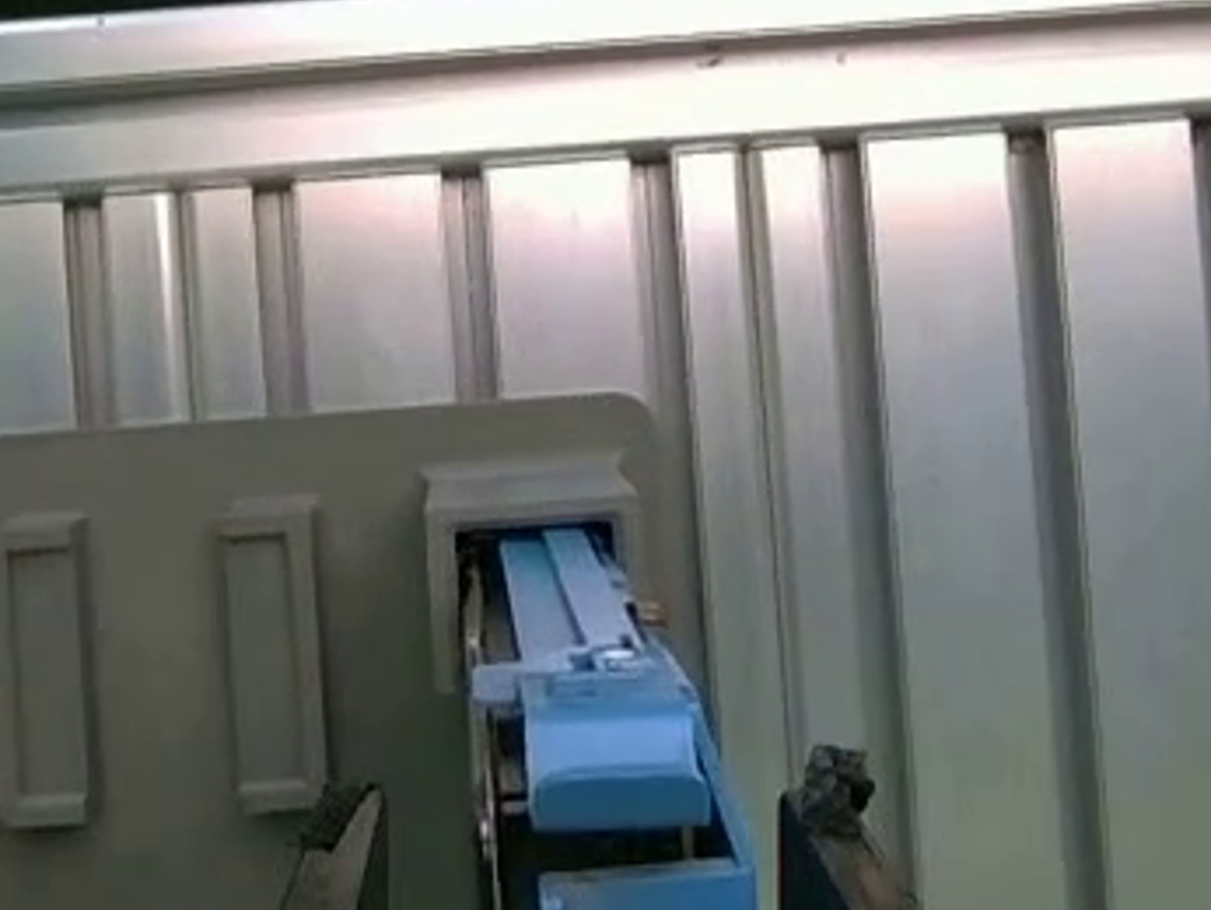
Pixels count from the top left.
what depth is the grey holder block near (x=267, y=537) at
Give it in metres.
0.271 metres
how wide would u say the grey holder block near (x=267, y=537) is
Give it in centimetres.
1.8 centimetres
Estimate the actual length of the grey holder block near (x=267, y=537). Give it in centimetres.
6.0 centimetres
